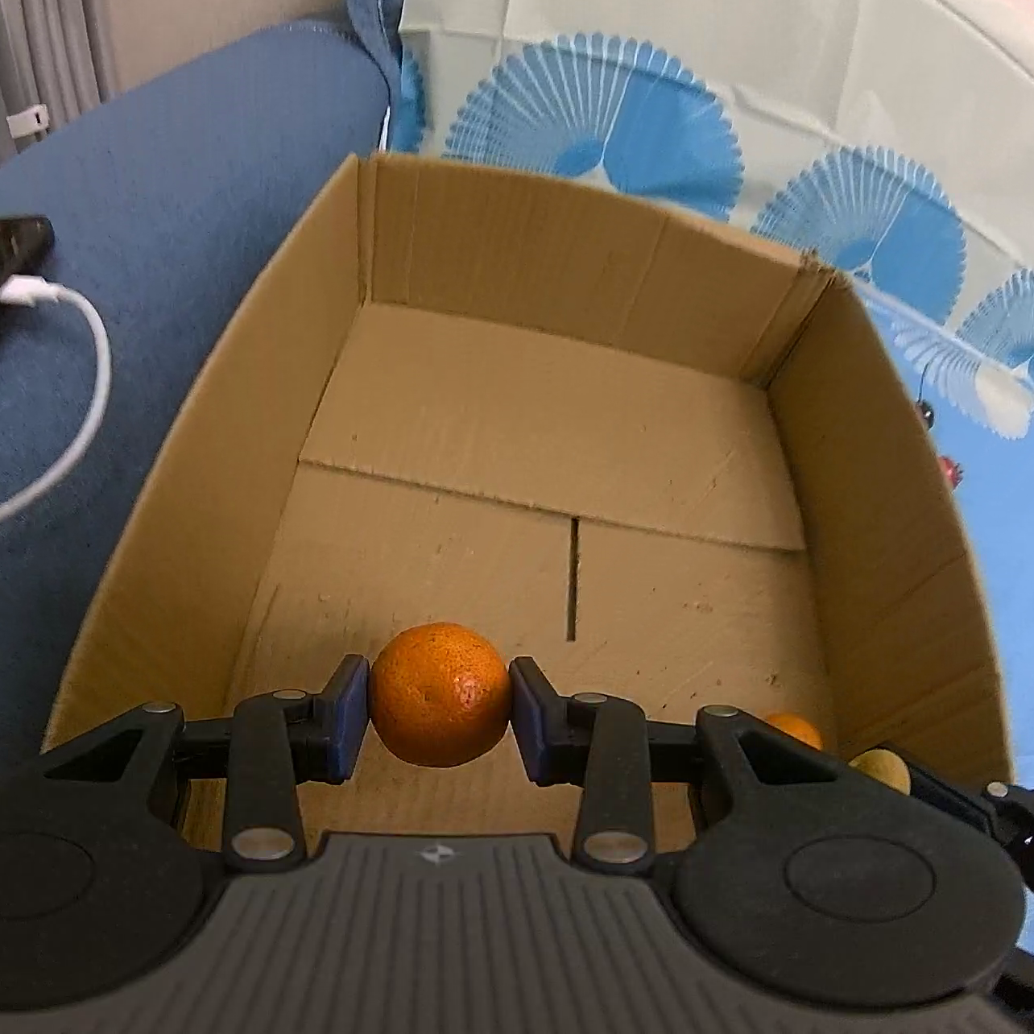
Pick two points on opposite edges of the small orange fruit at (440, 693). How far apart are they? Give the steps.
Actual size ≈ 3.4 cm
Edges: (440, 623), (440, 767)
Size in the image = 767 - 623 = 144 px
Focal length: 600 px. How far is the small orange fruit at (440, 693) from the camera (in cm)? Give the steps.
Depth = focal length * actual size / size in the image = 600 * 3.4 / 144 = 14.2 cm
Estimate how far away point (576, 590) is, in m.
0.260
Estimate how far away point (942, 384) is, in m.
0.418
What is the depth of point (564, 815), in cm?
20.3
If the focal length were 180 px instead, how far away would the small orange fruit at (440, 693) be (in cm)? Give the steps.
Depth = focal length * actual size / size in the image = 180 * 3.4 / 144 = 4.2 cm
